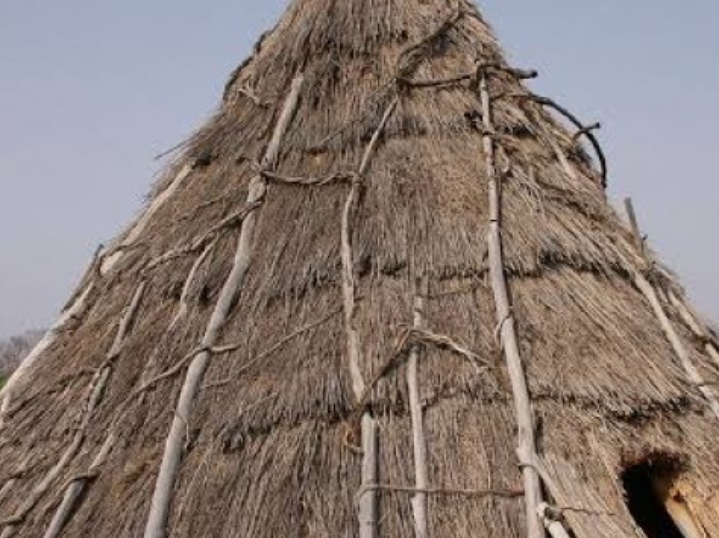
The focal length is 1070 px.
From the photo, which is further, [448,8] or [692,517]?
[448,8]

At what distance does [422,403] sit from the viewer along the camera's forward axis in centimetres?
592

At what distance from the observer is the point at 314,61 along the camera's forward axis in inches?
313

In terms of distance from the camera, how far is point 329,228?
22.5 feet

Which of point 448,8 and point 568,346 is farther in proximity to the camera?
point 448,8

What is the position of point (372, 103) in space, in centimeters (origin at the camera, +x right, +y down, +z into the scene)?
(9, -115, 749)

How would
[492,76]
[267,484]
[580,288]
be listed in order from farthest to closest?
[492,76] > [580,288] > [267,484]

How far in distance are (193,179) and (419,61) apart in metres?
1.92

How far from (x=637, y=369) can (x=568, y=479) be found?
108cm

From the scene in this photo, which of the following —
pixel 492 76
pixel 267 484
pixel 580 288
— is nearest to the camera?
pixel 267 484

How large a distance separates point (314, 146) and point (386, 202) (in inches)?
33.5

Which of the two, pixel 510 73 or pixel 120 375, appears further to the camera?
pixel 510 73

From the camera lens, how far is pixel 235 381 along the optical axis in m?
6.27

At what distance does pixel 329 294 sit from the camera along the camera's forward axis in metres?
6.49

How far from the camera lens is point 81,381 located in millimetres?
7079

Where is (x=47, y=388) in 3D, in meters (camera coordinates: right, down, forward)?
(-2.13, 0.82, 7.33)

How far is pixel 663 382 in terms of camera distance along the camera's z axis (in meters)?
6.45

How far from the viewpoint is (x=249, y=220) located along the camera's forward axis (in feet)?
23.4

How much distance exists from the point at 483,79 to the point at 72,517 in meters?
4.11

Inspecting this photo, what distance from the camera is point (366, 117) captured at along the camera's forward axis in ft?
24.3

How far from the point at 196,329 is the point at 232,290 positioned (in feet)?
1.10

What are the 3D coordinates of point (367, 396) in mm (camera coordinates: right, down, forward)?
(46, 704, 5889)

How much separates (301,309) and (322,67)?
220 cm
